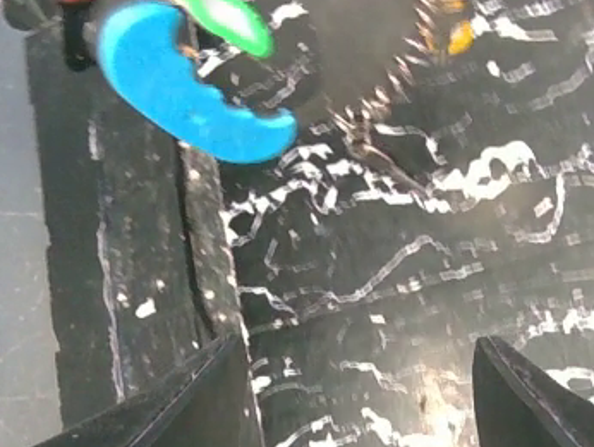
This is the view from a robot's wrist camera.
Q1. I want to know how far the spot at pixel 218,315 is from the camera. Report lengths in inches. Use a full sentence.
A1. The spot at pixel 218,315 sits 17.8 inches from the camera.

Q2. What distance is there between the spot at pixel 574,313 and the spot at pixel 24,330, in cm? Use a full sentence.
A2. The distance from the spot at pixel 574,313 to the spot at pixel 24,330 is 39.4 centimeters.

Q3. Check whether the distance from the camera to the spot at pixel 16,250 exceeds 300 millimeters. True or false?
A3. True

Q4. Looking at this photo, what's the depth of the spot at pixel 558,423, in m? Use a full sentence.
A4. In this image, the depth of the spot at pixel 558,423 is roughly 0.090 meters.

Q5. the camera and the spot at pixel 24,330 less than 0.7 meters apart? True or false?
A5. True

